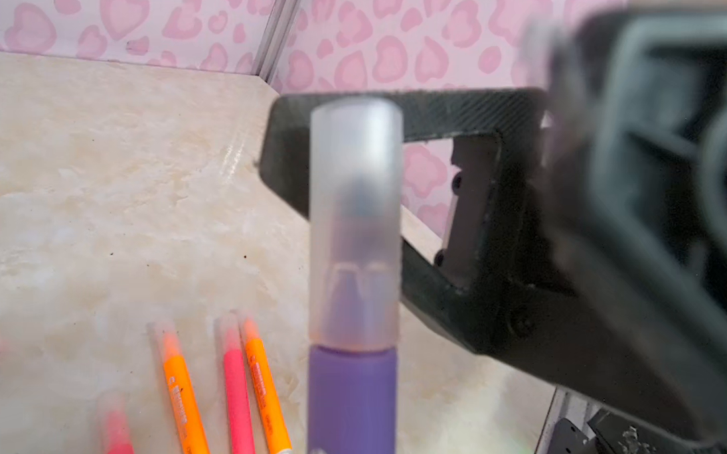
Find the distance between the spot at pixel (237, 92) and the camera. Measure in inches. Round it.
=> 30 inches.
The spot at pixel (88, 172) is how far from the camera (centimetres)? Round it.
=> 43 centimetres.
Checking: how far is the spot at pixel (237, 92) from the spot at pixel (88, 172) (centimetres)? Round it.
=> 36 centimetres.
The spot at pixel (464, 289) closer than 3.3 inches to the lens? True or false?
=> False.
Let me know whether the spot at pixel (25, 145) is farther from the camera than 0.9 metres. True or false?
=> False.
